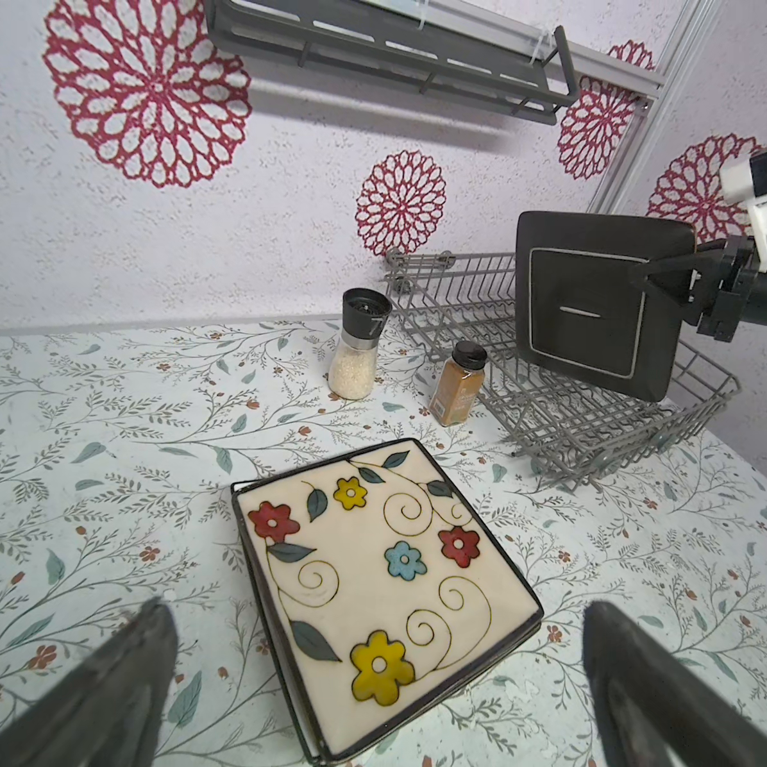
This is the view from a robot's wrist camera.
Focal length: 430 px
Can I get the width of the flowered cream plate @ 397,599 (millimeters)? Approximately 216 millimeters.
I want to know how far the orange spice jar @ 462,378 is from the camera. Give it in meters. Approximately 0.544 meters.
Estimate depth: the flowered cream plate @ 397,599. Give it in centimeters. Approximately 36.1 centimeters.
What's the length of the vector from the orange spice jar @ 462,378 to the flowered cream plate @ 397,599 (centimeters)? Approximately 26.8 centimeters.
